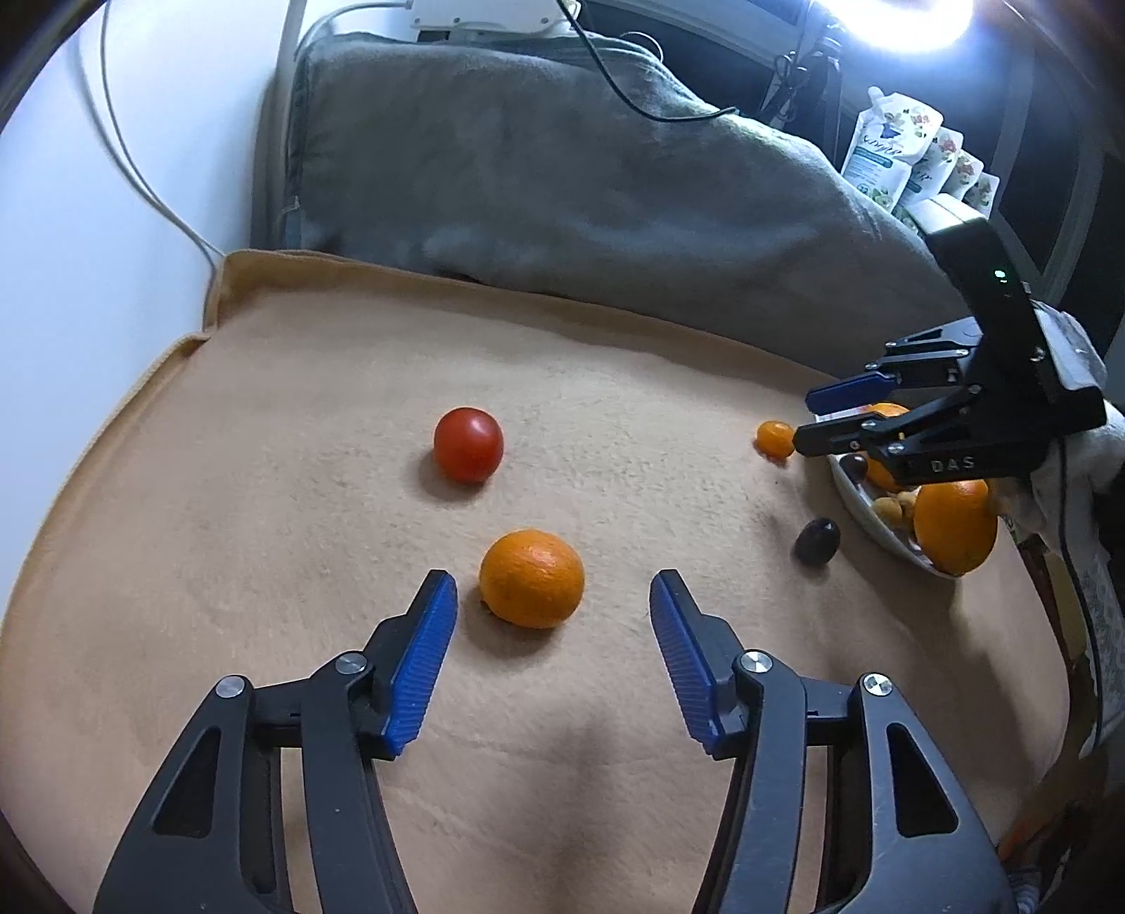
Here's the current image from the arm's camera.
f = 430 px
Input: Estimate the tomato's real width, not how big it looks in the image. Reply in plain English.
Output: The tomato has a width of 1.2 in.
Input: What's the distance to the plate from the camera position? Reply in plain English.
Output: The plate is at a depth of 8.1 in.
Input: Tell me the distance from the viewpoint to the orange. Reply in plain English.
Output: The orange appears at a camera distance of 5.2 in.
